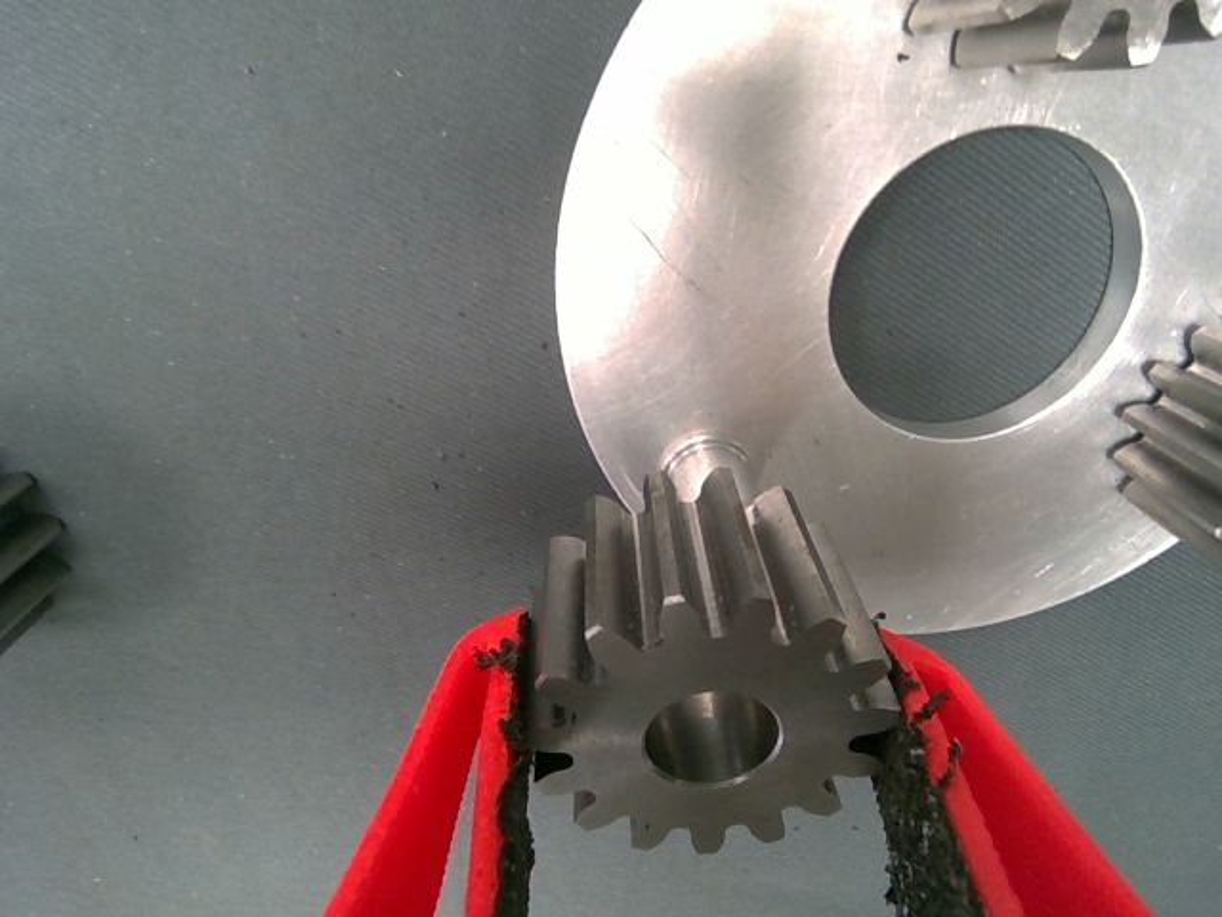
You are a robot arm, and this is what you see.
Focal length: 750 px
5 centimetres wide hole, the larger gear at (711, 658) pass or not yes
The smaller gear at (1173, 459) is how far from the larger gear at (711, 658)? ~9.9 centimetres
